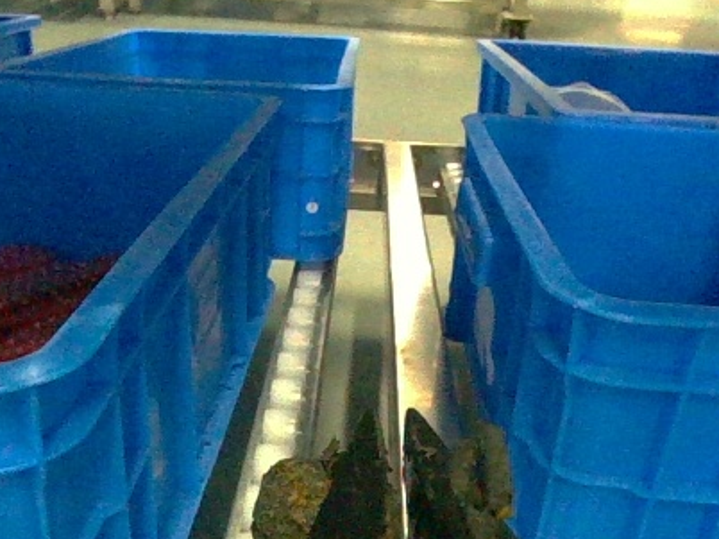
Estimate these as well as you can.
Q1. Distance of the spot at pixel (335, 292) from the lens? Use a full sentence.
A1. The spot at pixel (335, 292) lies at roughly 69.2cm from the camera.

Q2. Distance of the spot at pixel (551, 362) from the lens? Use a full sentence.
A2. The spot at pixel (551, 362) lies at roughly 26.9cm from the camera.

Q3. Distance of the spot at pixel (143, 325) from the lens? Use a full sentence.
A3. The spot at pixel (143, 325) lies at roughly 27.4cm from the camera.

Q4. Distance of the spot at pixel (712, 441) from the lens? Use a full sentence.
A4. The spot at pixel (712, 441) lies at roughly 27.3cm from the camera.

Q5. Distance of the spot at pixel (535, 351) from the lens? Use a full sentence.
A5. The spot at pixel (535, 351) lies at roughly 28.6cm from the camera.

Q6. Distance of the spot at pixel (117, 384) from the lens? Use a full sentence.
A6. The spot at pixel (117, 384) lies at roughly 24.0cm from the camera.

